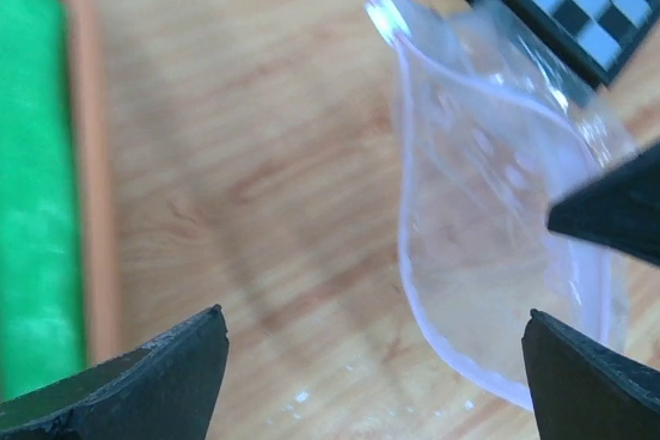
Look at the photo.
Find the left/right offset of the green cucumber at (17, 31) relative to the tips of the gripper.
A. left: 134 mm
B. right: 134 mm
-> A
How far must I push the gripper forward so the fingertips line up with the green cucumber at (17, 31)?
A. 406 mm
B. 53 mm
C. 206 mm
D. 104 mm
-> D
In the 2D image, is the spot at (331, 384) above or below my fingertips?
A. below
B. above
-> A
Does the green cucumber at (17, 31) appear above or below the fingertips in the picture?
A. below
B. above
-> B
